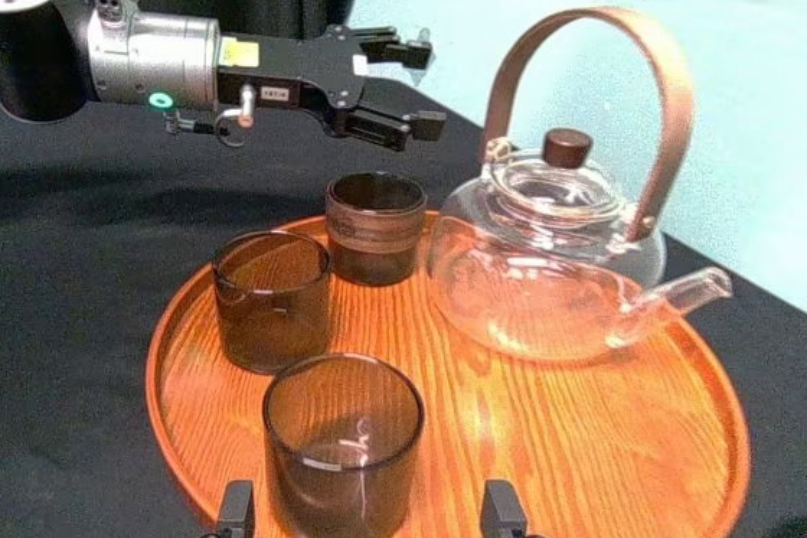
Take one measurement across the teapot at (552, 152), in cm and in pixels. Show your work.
True size ≈ 19.0 cm
Edge pixels: (528, 30), (593, 357)
Size in pixels = sqrt((593 - 528)^2 + (357 - 30)^2) = 333 px
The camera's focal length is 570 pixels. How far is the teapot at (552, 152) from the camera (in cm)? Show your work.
Distance = focal length * true size / size in pixels = 570 * 19.0 / 333 = 32.5 cm
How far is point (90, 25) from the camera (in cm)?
34.2
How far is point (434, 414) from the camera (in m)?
0.311
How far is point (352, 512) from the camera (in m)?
0.223
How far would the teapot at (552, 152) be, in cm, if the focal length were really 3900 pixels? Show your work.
Distance = focal length * true size / size in pixels = 3900 * 19.0 / 333 = 222.5 cm
